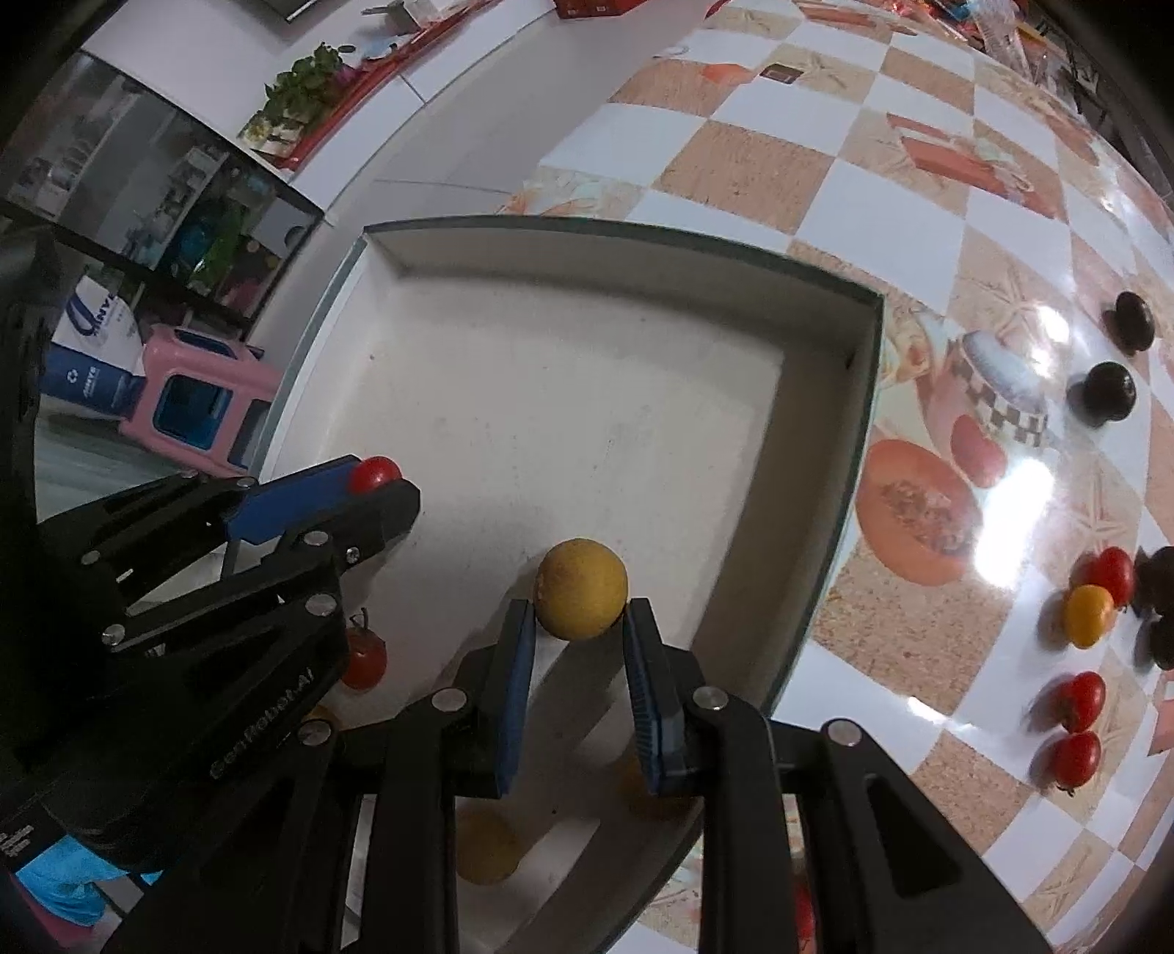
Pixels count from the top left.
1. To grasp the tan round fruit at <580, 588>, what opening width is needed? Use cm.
About 2.4 centimetres, judging by the image.
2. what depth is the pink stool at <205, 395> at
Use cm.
It's about 96.4 centimetres away.
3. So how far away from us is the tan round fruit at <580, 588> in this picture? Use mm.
Its depth is about 110 millimetres.
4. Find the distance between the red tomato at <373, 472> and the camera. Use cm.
The depth is 14.6 centimetres.
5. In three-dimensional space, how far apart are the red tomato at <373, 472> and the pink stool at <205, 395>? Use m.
Roughly 1.336 metres.
